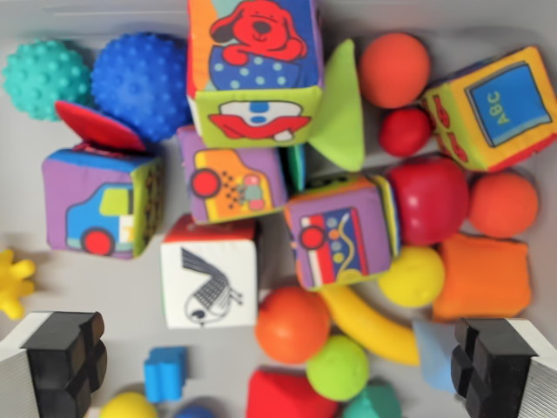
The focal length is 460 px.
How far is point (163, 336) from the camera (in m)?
0.471
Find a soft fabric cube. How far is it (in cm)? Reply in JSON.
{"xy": [210, 261], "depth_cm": 37.0}
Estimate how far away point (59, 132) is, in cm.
42.4
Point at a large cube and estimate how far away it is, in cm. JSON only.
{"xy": [235, 183], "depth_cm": 35.2}
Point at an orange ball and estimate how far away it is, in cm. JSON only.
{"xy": [395, 63], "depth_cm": 36.2}
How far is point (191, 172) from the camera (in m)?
0.349
